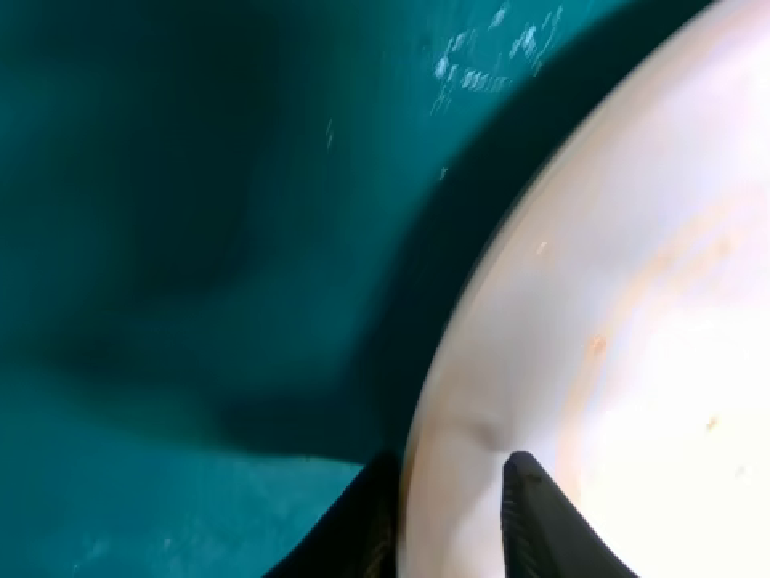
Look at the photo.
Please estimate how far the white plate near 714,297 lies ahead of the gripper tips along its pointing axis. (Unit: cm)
2.7 cm.

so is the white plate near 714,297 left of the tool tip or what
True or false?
False.

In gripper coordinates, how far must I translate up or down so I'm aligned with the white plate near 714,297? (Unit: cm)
Up: 2.3 cm.

